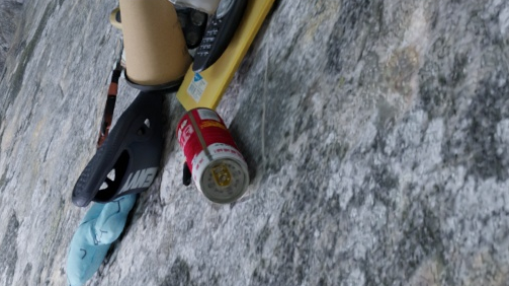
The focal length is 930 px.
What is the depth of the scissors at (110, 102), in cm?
132.0
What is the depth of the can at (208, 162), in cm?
94.2
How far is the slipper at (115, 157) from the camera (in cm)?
120.6
